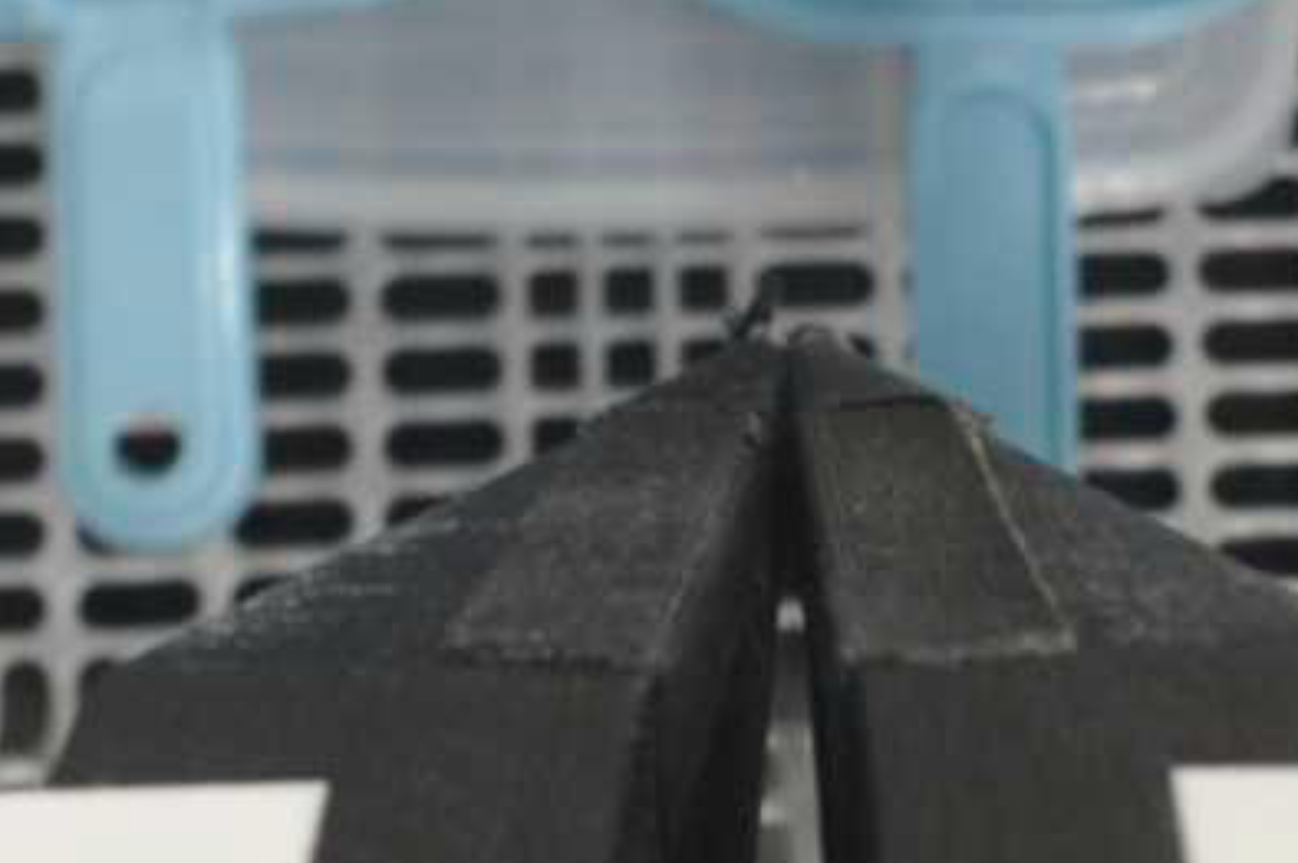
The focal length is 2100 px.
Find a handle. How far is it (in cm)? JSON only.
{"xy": [153, 304], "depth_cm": 29.1}
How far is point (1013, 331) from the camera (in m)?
0.324
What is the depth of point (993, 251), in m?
0.325
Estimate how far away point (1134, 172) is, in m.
0.335
